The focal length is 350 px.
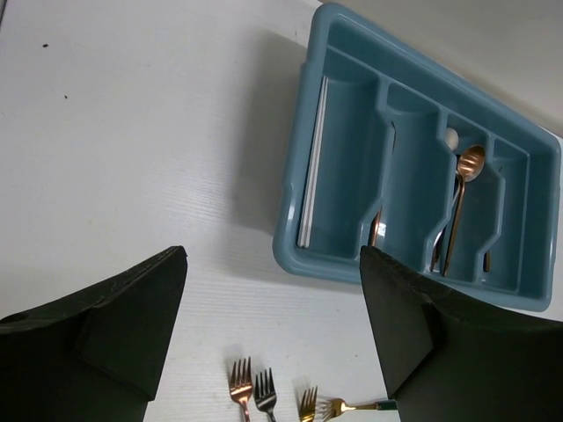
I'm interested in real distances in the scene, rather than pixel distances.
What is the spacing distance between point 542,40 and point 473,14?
4.92 inches

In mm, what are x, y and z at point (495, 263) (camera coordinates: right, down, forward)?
(373, 83, 602)

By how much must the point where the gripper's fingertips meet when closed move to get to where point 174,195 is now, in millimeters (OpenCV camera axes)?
(-114, -38, 226)

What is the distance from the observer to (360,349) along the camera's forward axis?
48.5 centimetres

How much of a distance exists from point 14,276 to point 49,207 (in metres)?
0.07

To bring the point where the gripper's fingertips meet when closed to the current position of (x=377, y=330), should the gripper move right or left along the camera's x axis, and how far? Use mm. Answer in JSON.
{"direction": "right", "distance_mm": 39}

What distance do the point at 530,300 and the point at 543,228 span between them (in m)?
0.13

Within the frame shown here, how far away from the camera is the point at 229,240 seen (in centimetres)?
40.2

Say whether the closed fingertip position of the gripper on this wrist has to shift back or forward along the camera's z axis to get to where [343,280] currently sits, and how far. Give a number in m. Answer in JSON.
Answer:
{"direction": "forward", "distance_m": 0.213}

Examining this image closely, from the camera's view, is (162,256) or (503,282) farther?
(503,282)

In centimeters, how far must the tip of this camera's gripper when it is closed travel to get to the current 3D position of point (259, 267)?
27.3

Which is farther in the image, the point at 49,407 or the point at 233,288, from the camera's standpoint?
the point at 233,288

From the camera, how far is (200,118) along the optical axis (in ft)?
1.29

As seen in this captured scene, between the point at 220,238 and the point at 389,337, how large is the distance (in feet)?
1.01

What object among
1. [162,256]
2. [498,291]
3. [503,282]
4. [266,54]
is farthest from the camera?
[503,282]

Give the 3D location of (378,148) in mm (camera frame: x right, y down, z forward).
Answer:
(118, -84, 428)

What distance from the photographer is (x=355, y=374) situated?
1.573ft

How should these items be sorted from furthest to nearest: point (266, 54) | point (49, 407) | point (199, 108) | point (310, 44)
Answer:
point (266, 54)
point (199, 108)
point (310, 44)
point (49, 407)

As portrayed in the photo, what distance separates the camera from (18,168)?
31.2cm

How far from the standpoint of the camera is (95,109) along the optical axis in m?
0.34

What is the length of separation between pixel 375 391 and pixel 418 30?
0.54 m

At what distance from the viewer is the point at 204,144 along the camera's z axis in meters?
0.39

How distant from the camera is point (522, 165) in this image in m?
0.61

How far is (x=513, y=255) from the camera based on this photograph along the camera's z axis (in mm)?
595

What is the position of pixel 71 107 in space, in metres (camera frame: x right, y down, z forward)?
(-0.208, -0.106, 0.333)

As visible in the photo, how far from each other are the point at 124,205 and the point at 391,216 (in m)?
0.36

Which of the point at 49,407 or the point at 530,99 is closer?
the point at 49,407
